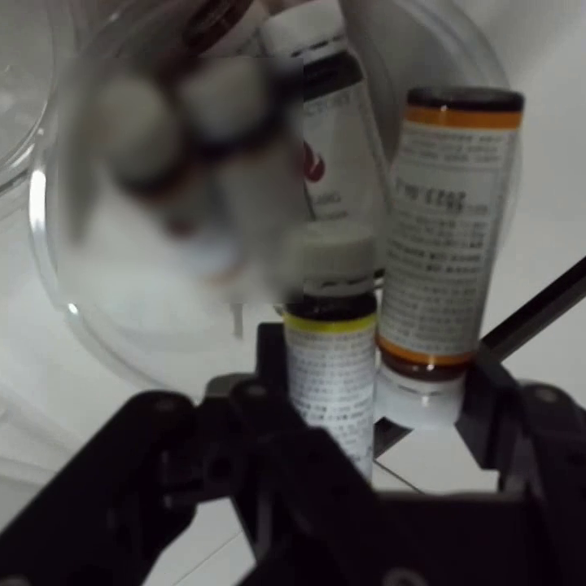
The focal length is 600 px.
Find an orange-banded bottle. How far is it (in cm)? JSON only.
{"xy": [452, 283], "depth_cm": 14.2}
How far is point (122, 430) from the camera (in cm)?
10.9
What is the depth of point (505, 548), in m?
0.086
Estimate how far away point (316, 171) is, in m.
0.169
